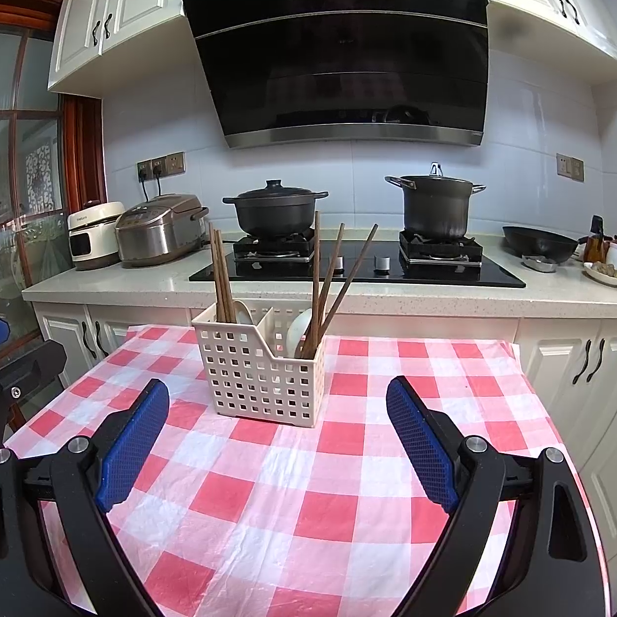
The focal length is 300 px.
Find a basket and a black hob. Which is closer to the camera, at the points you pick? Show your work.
Basket: at (250, 376), depth ≈ 36.1 cm
Black hob: at (403, 271), depth ≈ 64.8 cm
Compare the depths: 36.1 < 64.8
Answer: basket
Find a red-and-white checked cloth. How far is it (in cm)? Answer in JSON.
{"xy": [247, 518], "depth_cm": 24.6}
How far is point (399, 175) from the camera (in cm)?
96.2
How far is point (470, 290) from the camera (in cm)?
52.5
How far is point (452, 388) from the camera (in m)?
0.399
